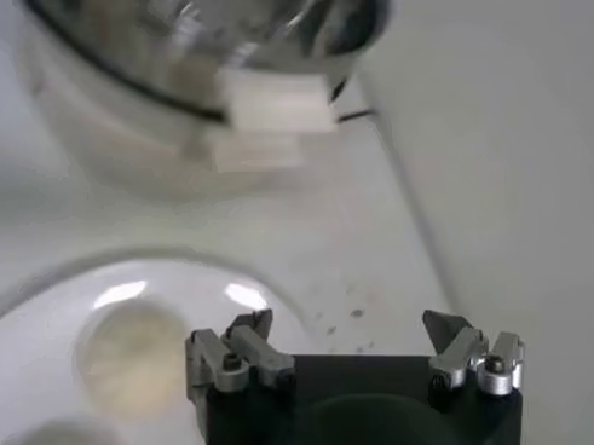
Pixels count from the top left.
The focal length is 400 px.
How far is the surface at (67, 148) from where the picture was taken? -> 38 centimetres.
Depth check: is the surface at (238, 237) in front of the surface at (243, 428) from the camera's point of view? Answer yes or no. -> No.
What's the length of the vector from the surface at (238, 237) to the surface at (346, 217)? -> 13 centimetres.
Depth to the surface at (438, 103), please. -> 53 centimetres.
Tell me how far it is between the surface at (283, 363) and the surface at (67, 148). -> 33 centimetres.
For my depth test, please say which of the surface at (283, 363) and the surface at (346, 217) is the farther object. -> The surface at (346, 217).
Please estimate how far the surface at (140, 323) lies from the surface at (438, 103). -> 45 centimetres.
